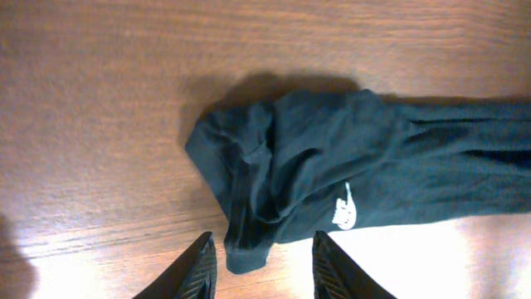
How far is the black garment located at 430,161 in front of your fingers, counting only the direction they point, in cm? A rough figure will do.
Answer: 16
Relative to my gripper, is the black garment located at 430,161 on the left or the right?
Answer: right
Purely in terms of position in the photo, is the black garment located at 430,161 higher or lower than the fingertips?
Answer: higher
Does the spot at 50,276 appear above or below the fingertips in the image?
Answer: below
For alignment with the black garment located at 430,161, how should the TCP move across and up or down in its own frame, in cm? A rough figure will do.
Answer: 16 to the right; 6 down
